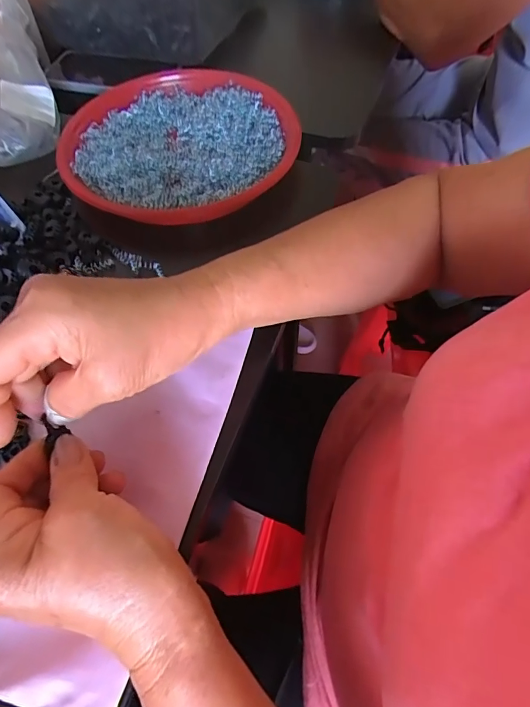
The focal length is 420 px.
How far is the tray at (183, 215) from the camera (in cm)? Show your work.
Edges: (55, 157), (301, 138)
Actual span ≈ 24.8 cm
Span in pixels = sqrt((301 - 55)^2 + (157 - 138)^2) = 247 px
Depth = focal length * actual span / span in pixels = 420 * 24.8 / 247 = 42.2 cm
